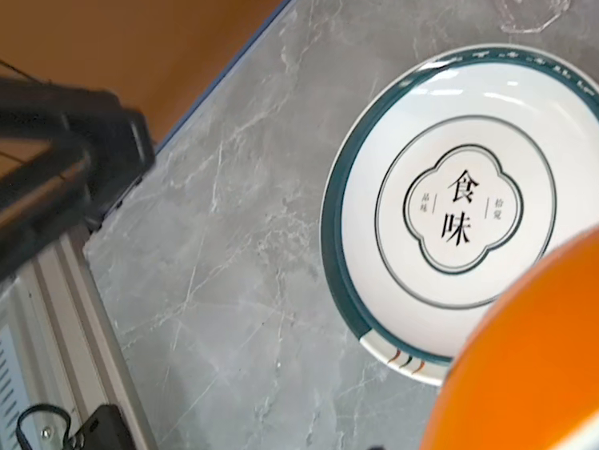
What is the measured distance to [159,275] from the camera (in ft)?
1.651

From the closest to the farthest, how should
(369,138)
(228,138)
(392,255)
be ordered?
(392,255), (369,138), (228,138)

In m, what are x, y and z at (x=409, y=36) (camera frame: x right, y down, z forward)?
(0.089, -0.143, 0.415)

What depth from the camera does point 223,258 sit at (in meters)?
0.465

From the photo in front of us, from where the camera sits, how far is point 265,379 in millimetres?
410

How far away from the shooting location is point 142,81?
557 mm

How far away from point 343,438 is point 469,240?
0.478 ft

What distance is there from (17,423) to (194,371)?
18.1 cm

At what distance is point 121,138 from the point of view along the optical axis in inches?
5.60

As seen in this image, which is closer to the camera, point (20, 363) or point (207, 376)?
point (207, 376)

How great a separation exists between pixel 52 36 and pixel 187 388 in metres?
0.298

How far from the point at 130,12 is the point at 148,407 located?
1.032ft

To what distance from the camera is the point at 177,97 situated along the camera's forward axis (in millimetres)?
582

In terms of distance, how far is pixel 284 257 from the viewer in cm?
42.9

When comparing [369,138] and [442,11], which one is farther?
[442,11]

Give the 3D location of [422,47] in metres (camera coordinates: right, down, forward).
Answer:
(0.098, -0.131, 0.404)

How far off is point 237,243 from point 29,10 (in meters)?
0.244

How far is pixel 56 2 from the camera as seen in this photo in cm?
48.0

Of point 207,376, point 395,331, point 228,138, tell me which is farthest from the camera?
point 228,138

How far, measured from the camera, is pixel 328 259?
353 millimetres

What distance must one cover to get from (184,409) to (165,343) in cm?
5.5

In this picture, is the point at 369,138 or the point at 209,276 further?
the point at 209,276

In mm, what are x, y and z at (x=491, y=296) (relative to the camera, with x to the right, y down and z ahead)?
(111, 38, 297)
